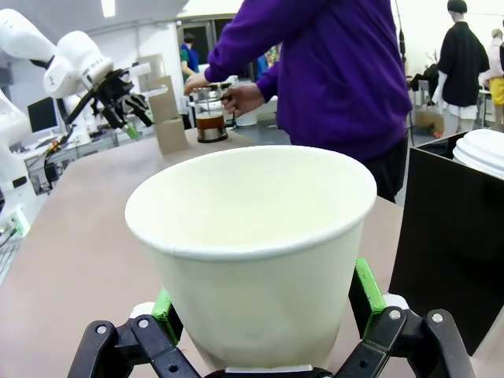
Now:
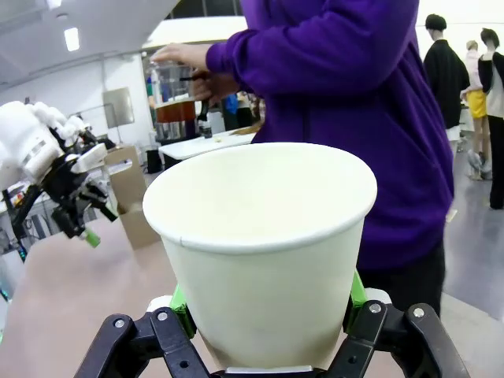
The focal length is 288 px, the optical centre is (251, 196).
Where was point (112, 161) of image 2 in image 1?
[151, 86]
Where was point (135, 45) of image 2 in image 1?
[170, 14]
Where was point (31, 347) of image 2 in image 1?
[66, 210]
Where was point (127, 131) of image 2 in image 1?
hidden
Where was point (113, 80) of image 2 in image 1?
[146, 46]
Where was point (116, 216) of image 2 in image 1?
[152, 123]
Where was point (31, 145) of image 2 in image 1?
[90, 62]
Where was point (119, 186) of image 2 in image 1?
[155, 105]
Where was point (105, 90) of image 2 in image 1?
[139, 55]
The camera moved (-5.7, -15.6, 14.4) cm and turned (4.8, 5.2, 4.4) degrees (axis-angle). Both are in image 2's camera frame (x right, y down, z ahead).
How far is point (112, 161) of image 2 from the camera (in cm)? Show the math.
Match in image 1: (151, 86)
Lens distortion: too large to triangulate
Depth ~ 65.4 cm
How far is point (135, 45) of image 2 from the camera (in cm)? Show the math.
Match in image 1: (170, 14)
Lens distortion: too large to triangulate
Depth ~ 537.6 cm
